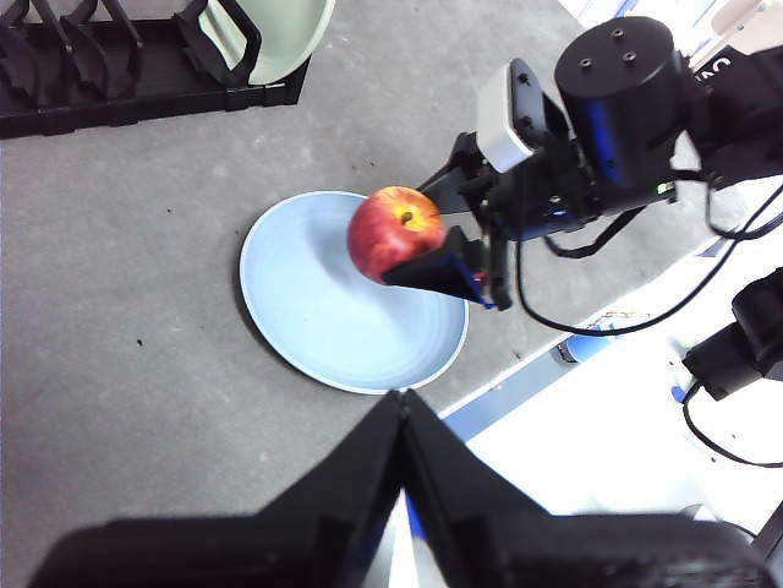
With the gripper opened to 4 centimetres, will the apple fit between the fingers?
No.

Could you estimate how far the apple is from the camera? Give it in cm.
39.5 centimetres.

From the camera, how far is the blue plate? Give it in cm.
45.3 centimetres.

